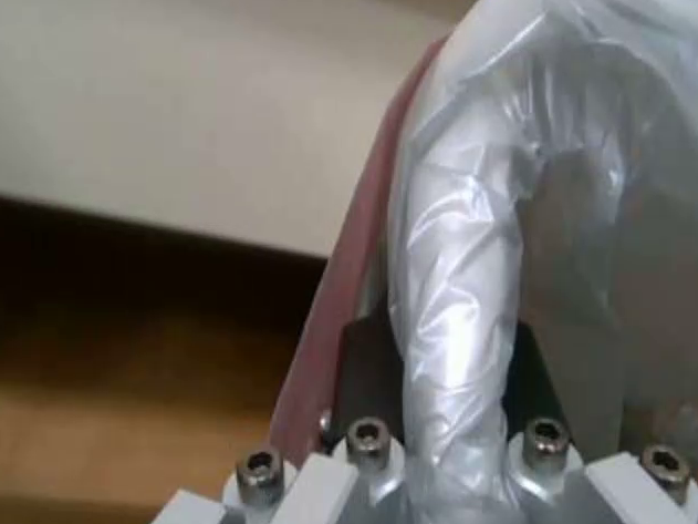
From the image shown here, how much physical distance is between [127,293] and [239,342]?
0.129 m

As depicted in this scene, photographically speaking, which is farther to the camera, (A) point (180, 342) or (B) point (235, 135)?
(A) point (180, 342)

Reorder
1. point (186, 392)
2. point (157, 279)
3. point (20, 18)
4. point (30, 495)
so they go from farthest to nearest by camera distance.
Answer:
point (157, 279)
point (186, 392)
point (30, 495)
point (20, 18)

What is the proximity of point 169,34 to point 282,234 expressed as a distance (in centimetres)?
10.4

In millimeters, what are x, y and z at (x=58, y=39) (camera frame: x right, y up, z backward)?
(-140, 80, -270)

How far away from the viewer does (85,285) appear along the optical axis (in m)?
0.591

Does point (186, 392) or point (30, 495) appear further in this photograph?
point (186, 392)

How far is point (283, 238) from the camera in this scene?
335mm

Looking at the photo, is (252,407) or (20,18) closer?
(20,18)

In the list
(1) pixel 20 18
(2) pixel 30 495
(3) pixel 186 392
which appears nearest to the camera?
(1) pixel 20 18

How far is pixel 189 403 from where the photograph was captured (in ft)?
1.719

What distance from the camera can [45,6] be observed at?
26.3 centimetres

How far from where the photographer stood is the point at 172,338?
0.573 m

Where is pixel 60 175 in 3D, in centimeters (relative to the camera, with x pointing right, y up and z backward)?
(-15.5, 3.5, -29.9)

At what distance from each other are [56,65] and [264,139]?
0.104 metres

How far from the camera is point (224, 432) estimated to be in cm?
51.2

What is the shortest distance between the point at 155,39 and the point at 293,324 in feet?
1.248

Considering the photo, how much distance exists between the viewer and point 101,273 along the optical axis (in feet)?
1.991

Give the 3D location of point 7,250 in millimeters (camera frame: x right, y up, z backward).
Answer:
(-363, 8, -590)

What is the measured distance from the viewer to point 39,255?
1.967 feet

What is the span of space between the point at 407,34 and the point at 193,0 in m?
0.109

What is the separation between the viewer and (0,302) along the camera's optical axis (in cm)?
54.4

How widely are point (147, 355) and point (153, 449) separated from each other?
9.0 centimetres
